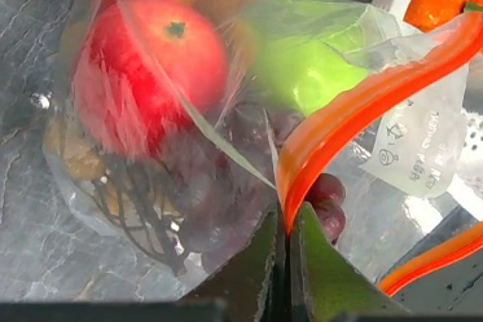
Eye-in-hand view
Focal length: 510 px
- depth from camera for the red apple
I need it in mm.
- 236 millimetres.
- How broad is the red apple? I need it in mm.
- 81 millimetres.
